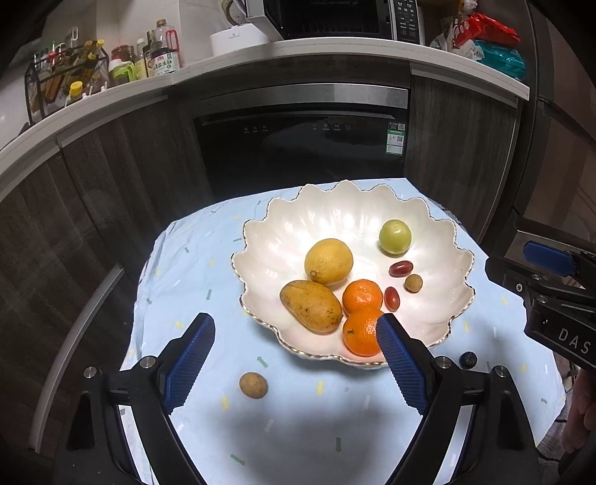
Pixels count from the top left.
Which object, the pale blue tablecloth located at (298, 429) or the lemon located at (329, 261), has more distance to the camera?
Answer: lemon
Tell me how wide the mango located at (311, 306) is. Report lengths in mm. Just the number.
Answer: 47
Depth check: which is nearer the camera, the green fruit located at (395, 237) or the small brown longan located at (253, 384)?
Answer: small brown longan
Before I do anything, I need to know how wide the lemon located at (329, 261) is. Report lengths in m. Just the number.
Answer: 0.055
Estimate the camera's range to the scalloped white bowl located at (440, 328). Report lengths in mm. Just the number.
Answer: 171
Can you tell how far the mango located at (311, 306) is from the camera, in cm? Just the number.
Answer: 22.1
